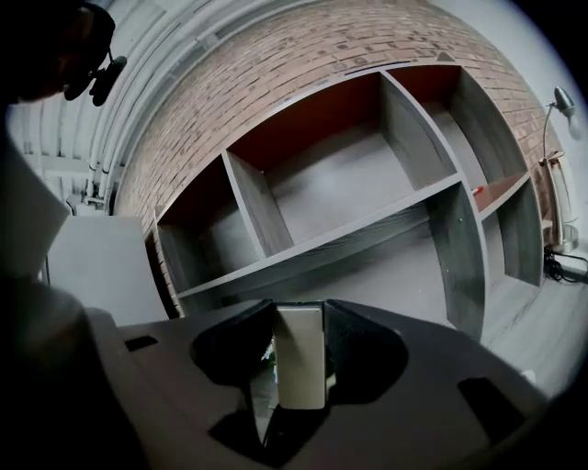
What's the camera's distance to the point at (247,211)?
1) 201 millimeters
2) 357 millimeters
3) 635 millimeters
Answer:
1
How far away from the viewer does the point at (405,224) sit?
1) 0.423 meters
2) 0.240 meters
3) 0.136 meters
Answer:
2
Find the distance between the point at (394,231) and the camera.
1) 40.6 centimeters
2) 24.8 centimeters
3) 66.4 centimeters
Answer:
2
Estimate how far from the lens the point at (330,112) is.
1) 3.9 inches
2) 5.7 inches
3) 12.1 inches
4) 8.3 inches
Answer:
4
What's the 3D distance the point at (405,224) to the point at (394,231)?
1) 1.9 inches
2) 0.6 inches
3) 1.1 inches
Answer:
3
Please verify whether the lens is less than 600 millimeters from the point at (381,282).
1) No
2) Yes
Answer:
2
